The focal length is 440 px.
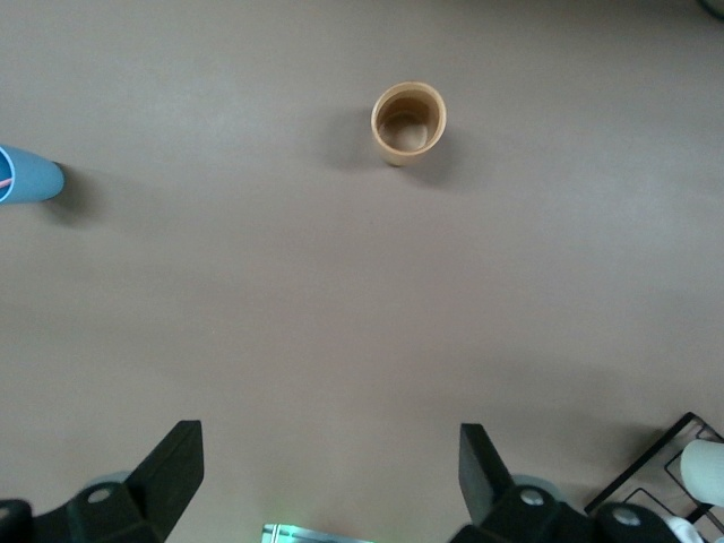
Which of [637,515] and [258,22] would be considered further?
[258,22]

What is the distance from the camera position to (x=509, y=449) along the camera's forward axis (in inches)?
26.46

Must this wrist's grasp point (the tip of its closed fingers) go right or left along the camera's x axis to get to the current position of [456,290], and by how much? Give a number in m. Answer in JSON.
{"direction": "right", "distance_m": 0.144}

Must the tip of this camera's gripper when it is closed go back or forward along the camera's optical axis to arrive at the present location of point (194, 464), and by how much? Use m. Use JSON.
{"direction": "back", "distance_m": 0.020}

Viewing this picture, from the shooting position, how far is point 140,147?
615mm

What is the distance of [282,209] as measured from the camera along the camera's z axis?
0.62 meters

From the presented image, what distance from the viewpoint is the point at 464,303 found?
2.101ft

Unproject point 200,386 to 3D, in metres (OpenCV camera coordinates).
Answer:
(-0.250, 0.172, 0.665)

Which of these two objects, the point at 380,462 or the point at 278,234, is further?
the point at 380,462

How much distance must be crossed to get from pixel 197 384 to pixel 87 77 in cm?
46.4

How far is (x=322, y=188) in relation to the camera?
0.62 meters

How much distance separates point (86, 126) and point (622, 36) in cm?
74.9

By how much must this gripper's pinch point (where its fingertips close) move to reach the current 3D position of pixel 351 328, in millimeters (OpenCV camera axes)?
(-9, 22, 485)

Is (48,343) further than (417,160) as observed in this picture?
Yes

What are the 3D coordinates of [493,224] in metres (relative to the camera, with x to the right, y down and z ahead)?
(0.184, -0.069, 0.623)

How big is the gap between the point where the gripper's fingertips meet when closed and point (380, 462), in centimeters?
56.7

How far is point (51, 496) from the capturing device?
695 millimetres

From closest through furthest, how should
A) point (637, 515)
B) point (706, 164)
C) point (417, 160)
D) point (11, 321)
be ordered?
point (637, 515), point (417, 160), point (706, 164), point (11, 321)

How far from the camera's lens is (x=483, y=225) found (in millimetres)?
624

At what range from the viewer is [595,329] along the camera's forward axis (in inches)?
25.32

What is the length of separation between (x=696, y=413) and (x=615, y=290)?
0.770ft

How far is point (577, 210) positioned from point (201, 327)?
0.57 meters

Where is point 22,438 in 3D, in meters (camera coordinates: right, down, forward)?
(-0.538, 0.259, 0.681)

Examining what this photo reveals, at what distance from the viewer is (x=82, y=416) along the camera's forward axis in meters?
0.68

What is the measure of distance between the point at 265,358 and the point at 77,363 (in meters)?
0.29

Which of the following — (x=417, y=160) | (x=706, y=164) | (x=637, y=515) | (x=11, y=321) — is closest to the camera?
(x=637, y=515)

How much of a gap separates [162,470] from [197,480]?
29mm
